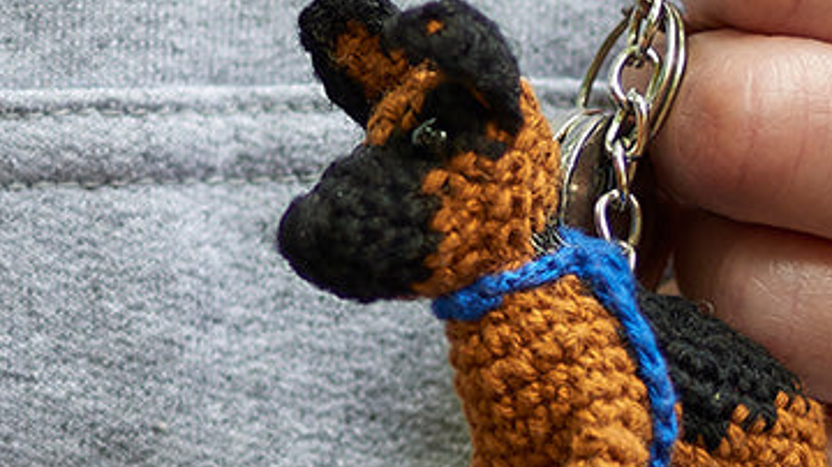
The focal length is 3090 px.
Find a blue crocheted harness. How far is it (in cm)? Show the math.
Location: (608, 294)
Edges: (523, 264), (678, 396)
Apparent size = sqrt((678 - 523)^2 + (396 - 264)^2) = 204 px
Physical size ≈ 1.9 cm
Depth = focal length * physical size / apparent size = 3090 * 1.9 / 204 = 28.8 cm
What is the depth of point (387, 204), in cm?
27.4
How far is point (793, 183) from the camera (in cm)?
31.4
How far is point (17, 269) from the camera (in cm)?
32.1
